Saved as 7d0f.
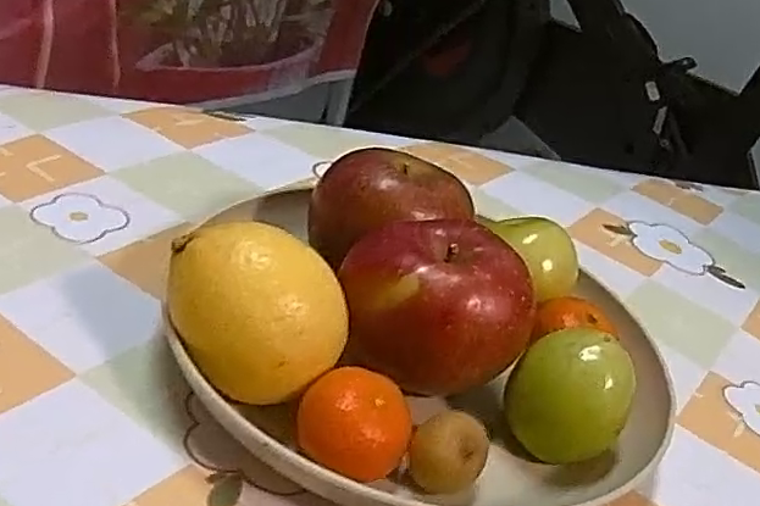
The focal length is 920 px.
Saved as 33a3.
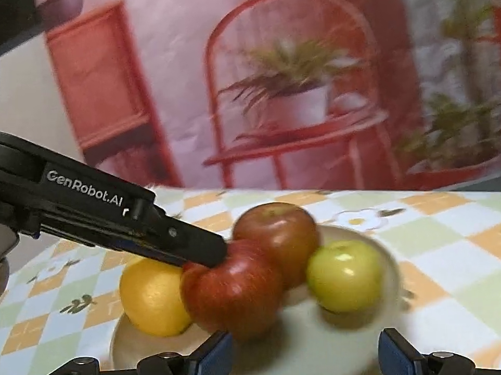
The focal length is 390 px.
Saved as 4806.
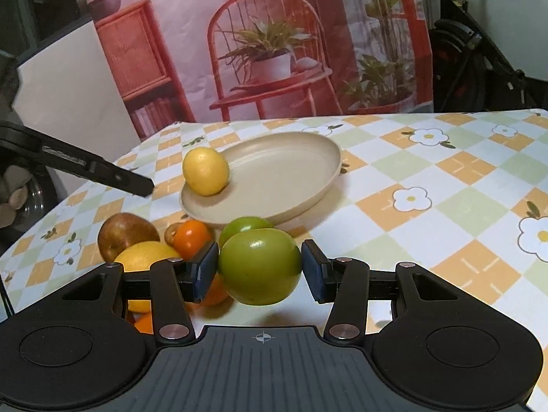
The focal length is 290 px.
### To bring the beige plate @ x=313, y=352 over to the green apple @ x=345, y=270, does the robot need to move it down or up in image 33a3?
up

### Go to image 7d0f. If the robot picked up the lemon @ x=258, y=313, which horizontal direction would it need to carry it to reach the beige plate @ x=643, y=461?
right

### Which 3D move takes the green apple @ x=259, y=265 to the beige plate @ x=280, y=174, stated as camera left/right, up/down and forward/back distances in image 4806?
right 2.6 cm, up 4.4 cm, forward 23.0 cm

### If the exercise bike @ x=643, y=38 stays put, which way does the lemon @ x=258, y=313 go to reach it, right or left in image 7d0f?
right

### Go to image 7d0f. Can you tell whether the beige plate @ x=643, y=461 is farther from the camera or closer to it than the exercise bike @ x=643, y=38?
closer

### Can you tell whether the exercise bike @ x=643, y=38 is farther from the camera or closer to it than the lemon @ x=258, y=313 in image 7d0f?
farther

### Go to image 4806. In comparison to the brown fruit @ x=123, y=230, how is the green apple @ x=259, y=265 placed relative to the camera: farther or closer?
closer

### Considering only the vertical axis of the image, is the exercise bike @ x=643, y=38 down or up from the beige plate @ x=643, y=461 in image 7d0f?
up

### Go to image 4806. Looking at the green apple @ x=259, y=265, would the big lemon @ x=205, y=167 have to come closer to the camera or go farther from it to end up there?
closer

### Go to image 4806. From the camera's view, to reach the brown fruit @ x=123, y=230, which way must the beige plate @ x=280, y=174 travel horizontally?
left

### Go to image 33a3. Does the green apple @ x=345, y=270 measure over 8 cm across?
no

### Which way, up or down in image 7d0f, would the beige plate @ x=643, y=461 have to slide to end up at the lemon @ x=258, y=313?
up

